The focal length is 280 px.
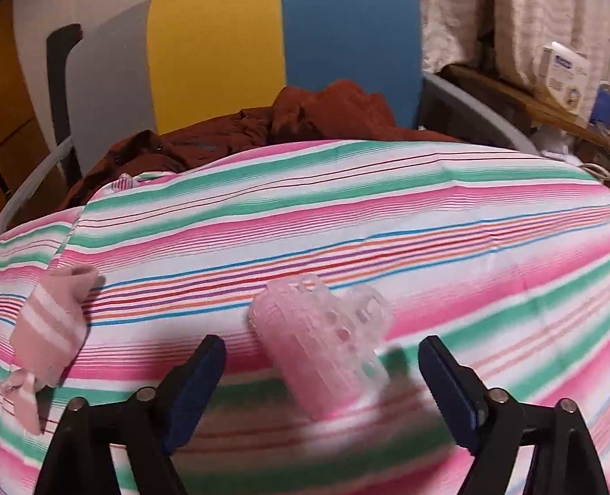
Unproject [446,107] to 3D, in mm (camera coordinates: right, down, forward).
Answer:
(341, -354, 550)

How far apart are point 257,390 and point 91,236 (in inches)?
7.78

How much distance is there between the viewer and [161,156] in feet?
1.426

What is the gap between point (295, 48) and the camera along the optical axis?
1.817 ft

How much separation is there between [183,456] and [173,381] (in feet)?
0.186

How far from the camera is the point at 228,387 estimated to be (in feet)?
0.386

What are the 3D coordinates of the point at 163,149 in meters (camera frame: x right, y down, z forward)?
(-0.260, -0.181, 0.433)

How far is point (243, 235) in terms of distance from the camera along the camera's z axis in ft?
0.607

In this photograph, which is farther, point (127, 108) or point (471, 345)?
point (127, 108)

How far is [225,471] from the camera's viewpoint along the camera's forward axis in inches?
3.46

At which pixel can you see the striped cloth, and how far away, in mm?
[479, 226], 179 mm

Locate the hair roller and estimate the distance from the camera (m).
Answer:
(323, 345), 0.105 m

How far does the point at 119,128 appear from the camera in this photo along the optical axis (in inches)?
24.96

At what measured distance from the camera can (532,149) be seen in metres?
0.319

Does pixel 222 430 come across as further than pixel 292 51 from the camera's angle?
No

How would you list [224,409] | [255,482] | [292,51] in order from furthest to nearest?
[292,51] → [224,409] → [255,482]

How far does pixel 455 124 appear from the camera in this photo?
566 millimetres

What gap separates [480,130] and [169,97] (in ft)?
2.475
